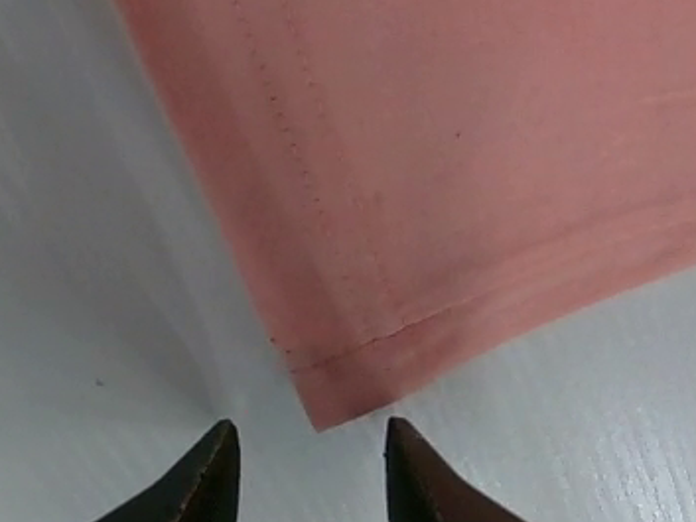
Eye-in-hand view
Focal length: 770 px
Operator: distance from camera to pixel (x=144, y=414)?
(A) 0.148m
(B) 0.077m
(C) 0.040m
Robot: (A) 0.148m
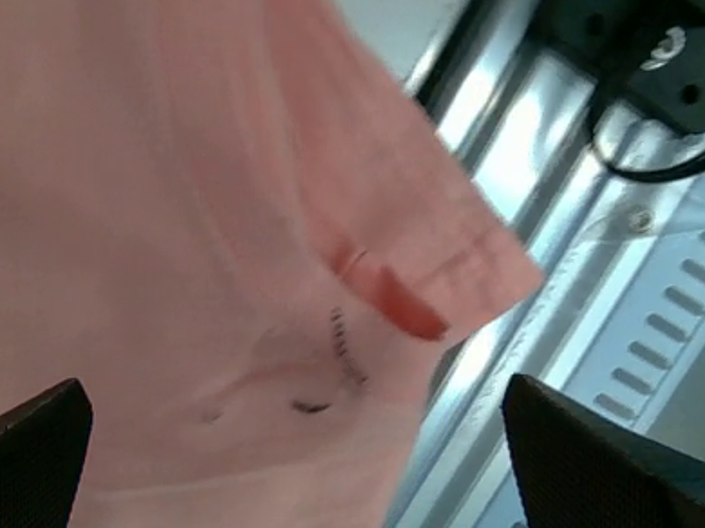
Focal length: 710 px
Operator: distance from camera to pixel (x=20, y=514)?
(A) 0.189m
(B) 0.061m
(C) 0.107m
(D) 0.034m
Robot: (C) 0.107m
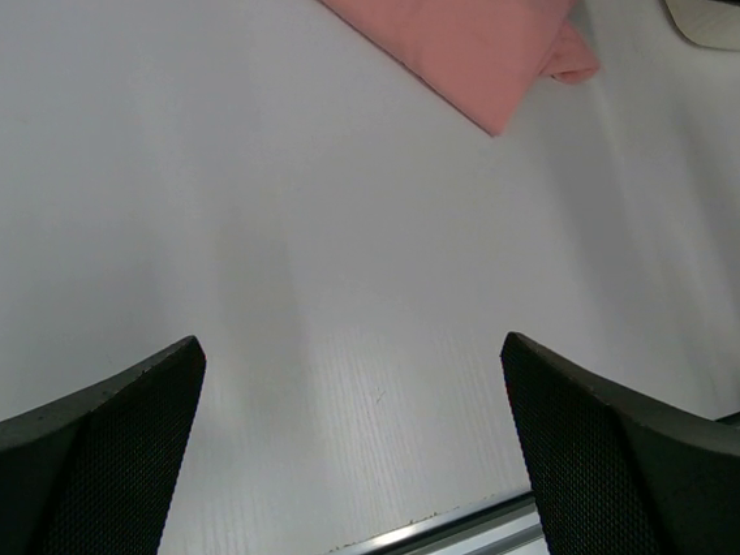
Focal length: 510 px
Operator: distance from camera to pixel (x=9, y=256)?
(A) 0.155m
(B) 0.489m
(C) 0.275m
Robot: (C) 0.275m
